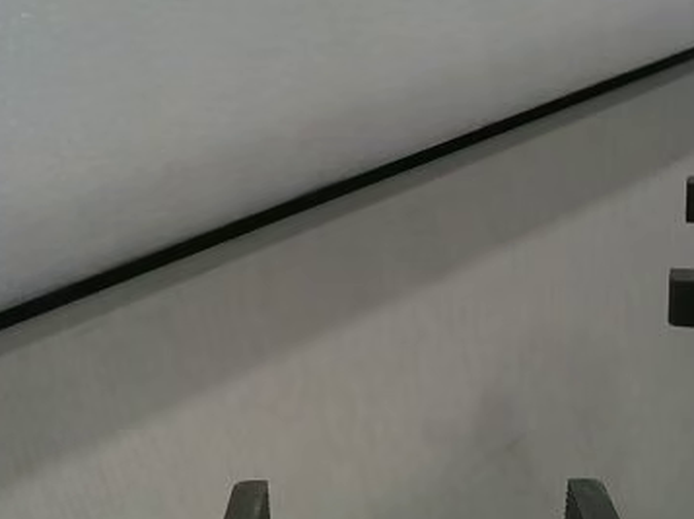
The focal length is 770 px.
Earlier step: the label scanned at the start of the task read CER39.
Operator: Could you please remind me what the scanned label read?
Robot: CER39
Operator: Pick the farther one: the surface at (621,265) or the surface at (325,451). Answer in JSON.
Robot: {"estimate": "surface at (621,265)"}
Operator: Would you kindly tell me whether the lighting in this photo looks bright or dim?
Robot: Rather dim
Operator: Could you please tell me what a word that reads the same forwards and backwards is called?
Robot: A palindrome
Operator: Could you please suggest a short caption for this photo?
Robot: Dark diagonal line between grey surfaces
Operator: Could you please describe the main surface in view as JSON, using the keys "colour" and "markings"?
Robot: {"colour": "grey", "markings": "mostly plain, with faint streaks and shadows"}
